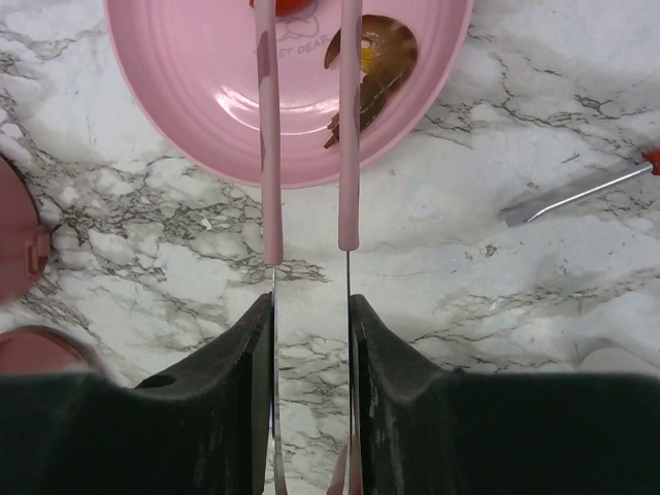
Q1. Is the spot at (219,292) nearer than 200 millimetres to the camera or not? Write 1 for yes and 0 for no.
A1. 0

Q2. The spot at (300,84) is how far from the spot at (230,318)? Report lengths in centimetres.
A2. Straight line: 16.8 centimetres.

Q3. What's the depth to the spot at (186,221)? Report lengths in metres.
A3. It's about 0.281 metres away.

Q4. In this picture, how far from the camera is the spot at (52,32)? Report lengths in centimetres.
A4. 26.6 centimetres from the camera.

